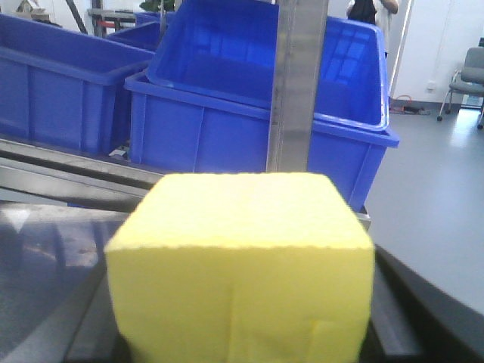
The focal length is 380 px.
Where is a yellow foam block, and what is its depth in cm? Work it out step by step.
Pixel: (242, 249)
Opposite edges: (107, 267), (373, 267)
Size in the image = 373 - 107 = 266 px
True size ≈ 5.3 cm
Distance from the camera = focal length * true size / size in the image = 380 * 5.3 / 266 = 7.6 cm
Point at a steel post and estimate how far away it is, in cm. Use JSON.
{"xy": [298, 82], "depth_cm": 52.6}
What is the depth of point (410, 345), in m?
0.077
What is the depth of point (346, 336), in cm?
8.1
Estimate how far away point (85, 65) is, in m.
0.892
